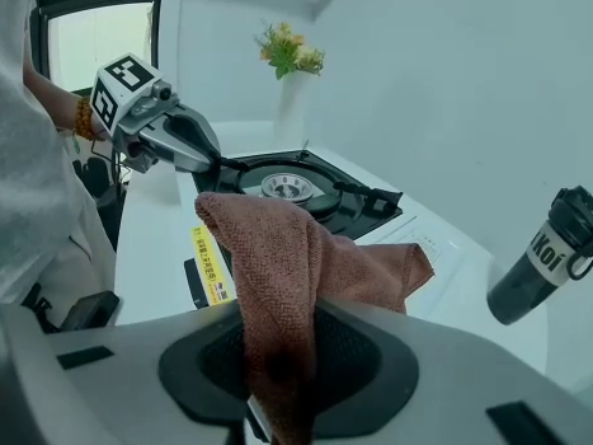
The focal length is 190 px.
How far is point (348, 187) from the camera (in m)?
0.23
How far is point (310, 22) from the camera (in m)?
1.12
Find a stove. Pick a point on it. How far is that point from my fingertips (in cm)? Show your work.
Where the fingertips would meet: pixel (278, 290), depth ≈ 10.7 cm
Stove: pixel (293, 188), depth ≈ 25.1 cm
Forward = object depth − fingertip depth = 25.1 − 10.7 = 14.4 cm
Right of the fingertips ≈ 1.2 cm
Down from the fingertips ≈ -6.8 cm
Straight-line distance = √(forward² + right² + down²) = √(14.4² + 1.2² + (-6.8)²) = 16.0 cm
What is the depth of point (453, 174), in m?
0.66
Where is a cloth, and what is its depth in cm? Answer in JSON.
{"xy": [279, 258], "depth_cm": 7.8}
